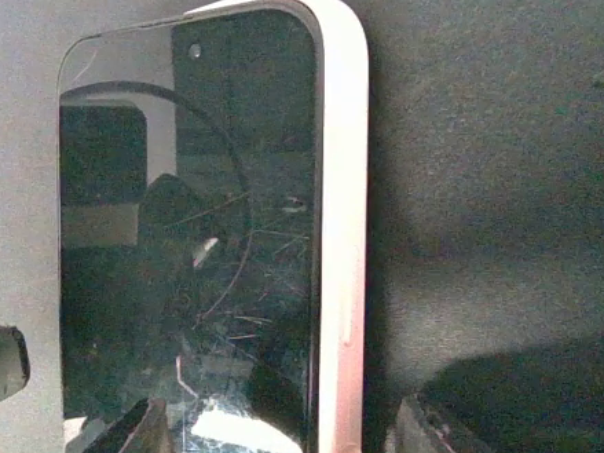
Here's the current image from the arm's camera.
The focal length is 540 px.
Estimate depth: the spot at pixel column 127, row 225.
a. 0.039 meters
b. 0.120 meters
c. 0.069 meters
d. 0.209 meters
b.
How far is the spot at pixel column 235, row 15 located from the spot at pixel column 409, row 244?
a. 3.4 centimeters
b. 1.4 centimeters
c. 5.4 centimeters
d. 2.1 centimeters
c.
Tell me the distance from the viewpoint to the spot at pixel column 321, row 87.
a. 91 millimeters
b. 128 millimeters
a.
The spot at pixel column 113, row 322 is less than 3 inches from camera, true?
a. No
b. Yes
a.
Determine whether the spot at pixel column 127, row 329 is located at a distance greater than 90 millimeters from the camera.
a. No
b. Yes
b.
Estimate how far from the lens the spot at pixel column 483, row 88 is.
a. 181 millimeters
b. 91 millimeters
b.
